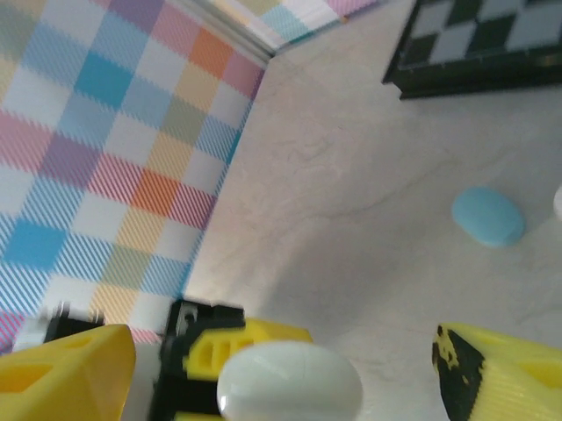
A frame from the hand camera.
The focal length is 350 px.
Prompt: Which vertical direction in the frame gets the light blue case at (488, 216) over to the chessboard at (479, 44)?
Response: up

Prompt: Does the width of the light blue case at (488, 216) exceed 0.8 inches? Yes or no?
Response: yes

Prompt: Camera stays still; the chessboard at (479, 44) moves. Right or left to be horizontally centred?
Response: left

Prompt: Should the light blue case at (488, 216) go left or right if it is to be horizontally centred in this photo?
Response: left

